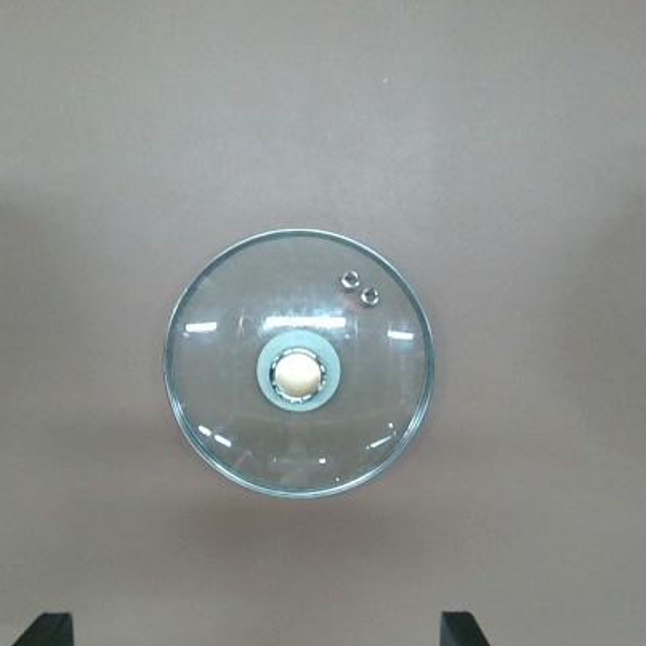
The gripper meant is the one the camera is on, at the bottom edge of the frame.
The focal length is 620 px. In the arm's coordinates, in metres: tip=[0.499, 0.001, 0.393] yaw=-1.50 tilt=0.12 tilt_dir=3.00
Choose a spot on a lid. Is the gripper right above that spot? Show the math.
Lid: at (298, 345)
Spot straight below the gripper: (296, 380)
Offset right in the image ≈ 0.002 m
Offset up in the image ≈ 0.027 m
Image right, in the arm's axes = (cos(yaw), sin(yaw)) = (cos(-1.50), sin(-1.50)) = (0.071, -0.997)
Image up, in the arm's axes = (-sin(yaw), cos(yaw)) = (0.997, 0.071)
Move = offset right × image right + offset up × image up = 0.002 × (0.071, -0.997) + 0.027 × (0.997, 0.071) = (0.027, 0.000) m
Target = tip + move = (0.499, 0.001) + (0.027, 0.000) = (0.526, 0.001) m
Distance to move = √(0.027² + 0.000²) = 0.027 m
Lined up (within 0.02 m)? 0.027 ≥ 0.02, so no
